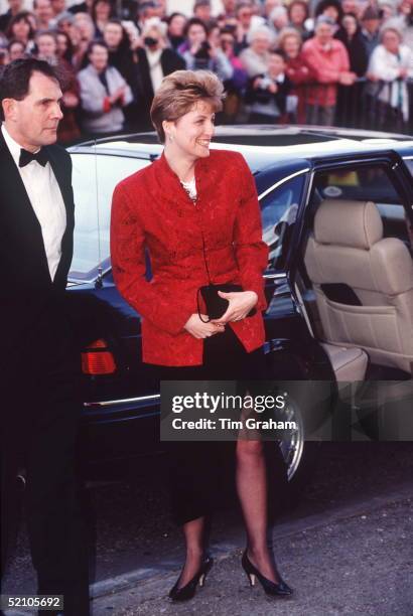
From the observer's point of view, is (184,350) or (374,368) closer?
(184,350)

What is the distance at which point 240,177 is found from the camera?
420 centimetres

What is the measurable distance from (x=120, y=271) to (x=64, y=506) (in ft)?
2.79

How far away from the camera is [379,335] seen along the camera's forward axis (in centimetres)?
581

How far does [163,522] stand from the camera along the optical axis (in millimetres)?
5184

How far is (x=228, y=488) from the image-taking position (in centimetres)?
433

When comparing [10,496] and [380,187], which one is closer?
[10,496]

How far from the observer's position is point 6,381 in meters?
3.72

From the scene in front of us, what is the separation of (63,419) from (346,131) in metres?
2.94

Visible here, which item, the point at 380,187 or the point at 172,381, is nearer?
the point at 172,381

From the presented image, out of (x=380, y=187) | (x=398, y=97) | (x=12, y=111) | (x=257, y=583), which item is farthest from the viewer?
(x=398, y=97)

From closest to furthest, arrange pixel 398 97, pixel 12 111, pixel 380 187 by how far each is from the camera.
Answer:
pixel 12 111 → pixel 380 187 → pixel 398 97

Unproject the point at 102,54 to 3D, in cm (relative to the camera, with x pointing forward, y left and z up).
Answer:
(1142, 102, 248)

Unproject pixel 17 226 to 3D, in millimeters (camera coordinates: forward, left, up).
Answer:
(3670, 595, 255)

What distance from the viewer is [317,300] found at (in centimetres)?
607

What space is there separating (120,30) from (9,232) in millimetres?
8551

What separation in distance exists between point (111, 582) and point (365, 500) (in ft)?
4.72

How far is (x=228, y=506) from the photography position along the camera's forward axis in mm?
5320

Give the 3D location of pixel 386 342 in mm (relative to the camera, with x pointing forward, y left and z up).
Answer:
(5785, -893, -173)

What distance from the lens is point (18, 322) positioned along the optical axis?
12.1ft

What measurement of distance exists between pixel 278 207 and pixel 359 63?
32.7 ft

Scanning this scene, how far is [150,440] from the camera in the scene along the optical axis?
4.60m

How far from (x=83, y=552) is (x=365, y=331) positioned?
2447 millimetres
